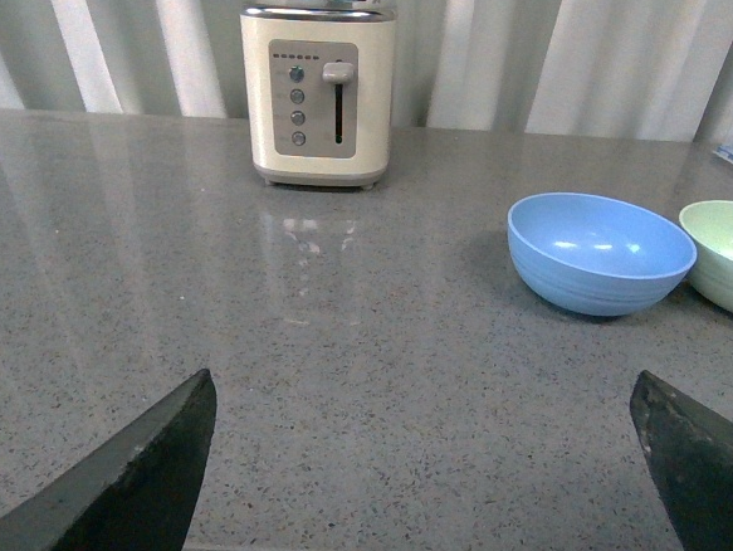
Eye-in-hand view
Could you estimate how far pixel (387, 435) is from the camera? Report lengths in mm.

273 mm or so.

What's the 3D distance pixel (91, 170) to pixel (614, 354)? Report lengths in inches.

23.2 in or so.

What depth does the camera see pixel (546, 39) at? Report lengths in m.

Its depth is about 0.722 m.

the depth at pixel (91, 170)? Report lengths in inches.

That's 23.5 in.

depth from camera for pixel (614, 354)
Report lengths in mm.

Depth: 338 mm.

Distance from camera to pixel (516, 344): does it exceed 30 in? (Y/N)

N

